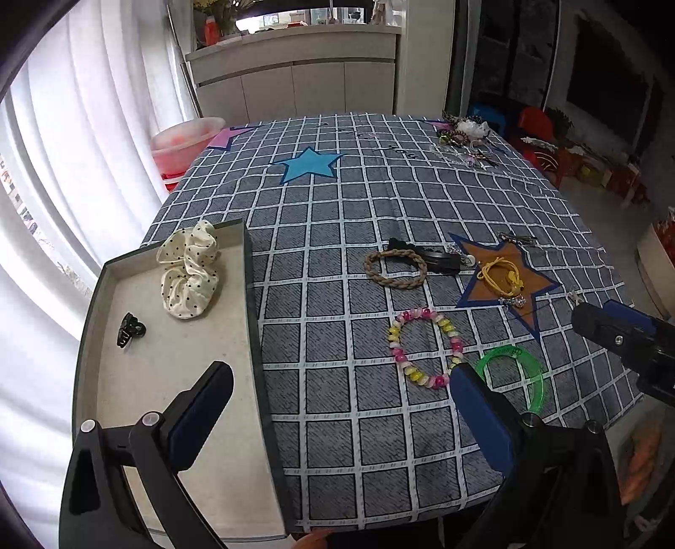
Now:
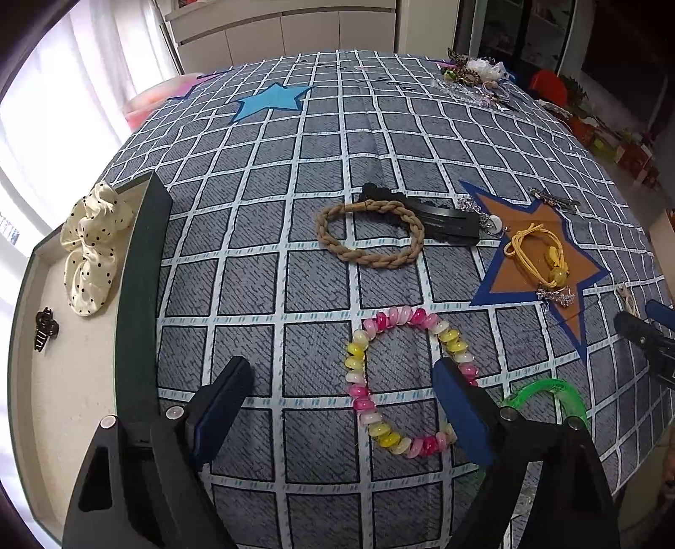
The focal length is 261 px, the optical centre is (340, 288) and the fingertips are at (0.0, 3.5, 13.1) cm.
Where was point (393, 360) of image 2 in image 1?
[414, 337]
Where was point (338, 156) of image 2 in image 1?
[370, 218]
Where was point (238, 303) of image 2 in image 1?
[320, 309]
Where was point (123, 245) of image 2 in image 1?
[221, 269]
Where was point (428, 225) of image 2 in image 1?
[429, 263]
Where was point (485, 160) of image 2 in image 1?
[467, 215]
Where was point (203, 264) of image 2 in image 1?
[290, 286]
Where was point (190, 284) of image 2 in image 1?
[283, 298]
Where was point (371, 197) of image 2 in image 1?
[394, 247]
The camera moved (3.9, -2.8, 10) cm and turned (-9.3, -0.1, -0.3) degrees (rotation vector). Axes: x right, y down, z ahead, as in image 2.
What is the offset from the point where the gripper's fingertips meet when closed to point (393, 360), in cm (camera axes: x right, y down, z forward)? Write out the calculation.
Match in image 1: (414, 337)
Lens distortion: small
With the camera's turn undone = (414, 337) rotated by (9.3, 0.1, 0.3) degrees = (413, 294)
Disparity in y = 294 - 360 = -66 px
Pixels from centre = 294 - 288 = 6 px
Depth = (focal length · move down - pixels from centre · move ahead) / disparity = (261 · (-2.8) - 6 · 10) / (-66) = (-730.8 - 60) / (-66) = -790.8 / (-66) = 12.0 cm
Right of the camera ≈ 2.5 cm
Down from the camera ≈ 3.5 cm
Offset = (right, down, depth) - fingertips = (2.5, 3.5, 12.0) - (0.0, 3.5, 13.1) = (2.5, 0.0, -1.1) cm
If I closed now, would that point be between the fingertips? maybe
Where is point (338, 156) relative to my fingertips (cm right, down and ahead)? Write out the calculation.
Match in image 1: (370, 218)
Lens distortion: too large to triangulate
Depth ≈ 19.0 cm
Right of the camera ≈ -0.1 cm
Down from the camera ≈ -10.6 cm
Offset = (right, down, depth) - fingertips = (-0.1, -10.6, 19.0) - (0.0, 3.5, 13.1) = (-0.1, -14.1, 5.9) cm
If I closed now, would that point be between the fingertips? no
